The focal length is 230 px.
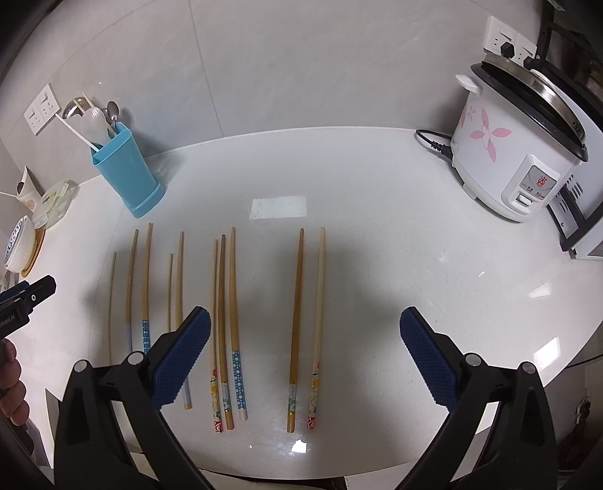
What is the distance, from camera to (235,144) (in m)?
0.41

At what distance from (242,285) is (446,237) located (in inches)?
11.22

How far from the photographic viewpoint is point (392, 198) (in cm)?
33.0

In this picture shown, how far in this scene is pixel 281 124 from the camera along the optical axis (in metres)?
0.42

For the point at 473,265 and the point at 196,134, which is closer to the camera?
the point at 473,265

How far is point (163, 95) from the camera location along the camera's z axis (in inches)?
12.20

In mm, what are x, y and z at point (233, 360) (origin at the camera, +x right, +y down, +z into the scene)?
(-81, 126, 223)

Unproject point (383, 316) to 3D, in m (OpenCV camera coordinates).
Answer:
(0.086, 0.080, 0.244)

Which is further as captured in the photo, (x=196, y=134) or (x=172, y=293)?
(x=196, y=134)

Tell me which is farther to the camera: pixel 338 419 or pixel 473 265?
pixel 473 265

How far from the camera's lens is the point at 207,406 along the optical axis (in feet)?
0.64

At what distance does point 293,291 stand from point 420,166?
1.025 feet

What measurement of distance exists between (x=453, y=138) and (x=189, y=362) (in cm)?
47.6

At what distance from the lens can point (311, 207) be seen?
32.4cm

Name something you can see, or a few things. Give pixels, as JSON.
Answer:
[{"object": "white rice cooker", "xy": [516, 158]}]

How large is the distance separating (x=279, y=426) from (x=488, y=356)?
10.45 inches

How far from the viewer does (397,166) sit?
368 mm

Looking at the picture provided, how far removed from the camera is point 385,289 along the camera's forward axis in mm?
260
